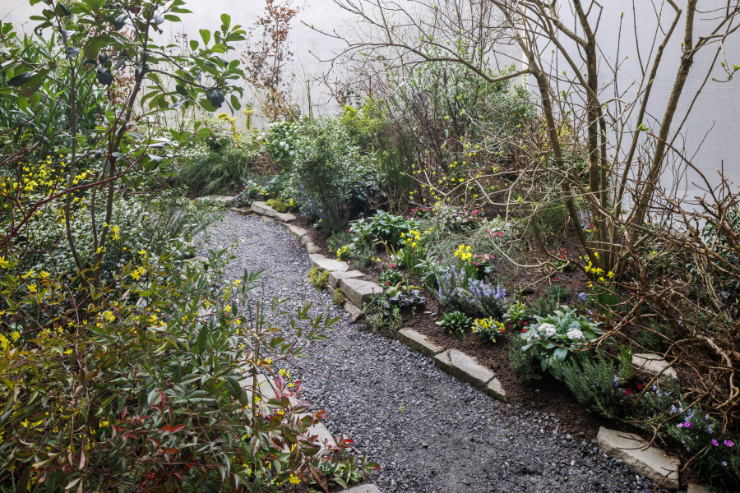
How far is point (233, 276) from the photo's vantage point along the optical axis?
444 cm

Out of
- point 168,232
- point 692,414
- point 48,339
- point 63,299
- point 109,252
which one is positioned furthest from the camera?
point 168,232

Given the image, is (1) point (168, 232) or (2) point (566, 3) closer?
(1) point (168, 232)

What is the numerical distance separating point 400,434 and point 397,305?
4.20 feet

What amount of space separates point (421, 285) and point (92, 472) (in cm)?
294

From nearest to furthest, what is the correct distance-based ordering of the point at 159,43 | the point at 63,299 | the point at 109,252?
the point at 63,299
the point at 109,252
the point at 159,43

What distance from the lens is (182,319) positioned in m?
1.60

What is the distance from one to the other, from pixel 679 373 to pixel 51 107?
336cm

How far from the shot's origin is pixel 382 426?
101 inches

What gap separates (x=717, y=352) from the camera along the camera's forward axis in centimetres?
208

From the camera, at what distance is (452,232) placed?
436 cm

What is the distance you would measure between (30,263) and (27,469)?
182cm

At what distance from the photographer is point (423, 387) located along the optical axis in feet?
9.57

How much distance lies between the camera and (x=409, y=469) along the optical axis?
227cm

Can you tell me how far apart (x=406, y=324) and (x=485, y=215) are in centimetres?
173

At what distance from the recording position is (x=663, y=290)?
215 cm

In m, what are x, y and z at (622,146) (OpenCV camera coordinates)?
(2.42, -0.96, 4.54)

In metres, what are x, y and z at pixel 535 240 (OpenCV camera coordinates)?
(1.34, -0.05, 3.83)

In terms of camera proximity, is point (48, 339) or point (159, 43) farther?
point (159, 43)

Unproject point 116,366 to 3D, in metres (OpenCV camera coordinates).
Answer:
(-0.69, 0.33, 1.29)

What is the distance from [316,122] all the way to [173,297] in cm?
440

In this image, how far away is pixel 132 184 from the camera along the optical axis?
2.01m

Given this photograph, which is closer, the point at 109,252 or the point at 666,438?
the point at 666,438
